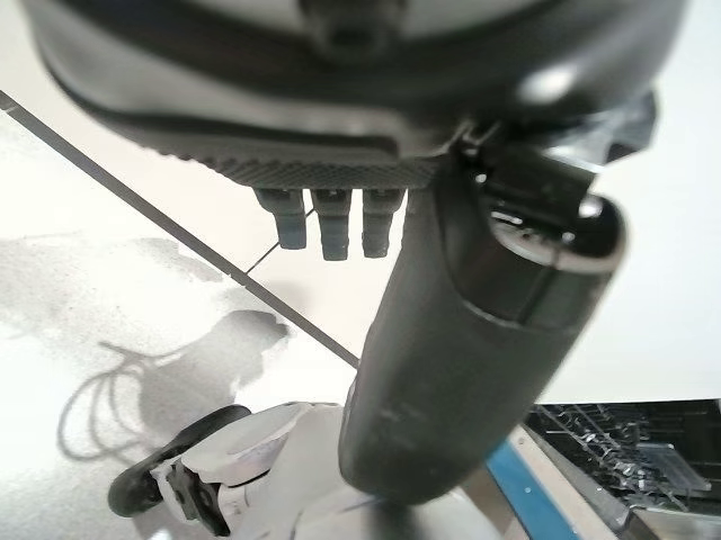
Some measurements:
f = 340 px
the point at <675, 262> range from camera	28.8cm.
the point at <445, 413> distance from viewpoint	6.7cm.
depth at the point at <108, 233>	58.2cm.
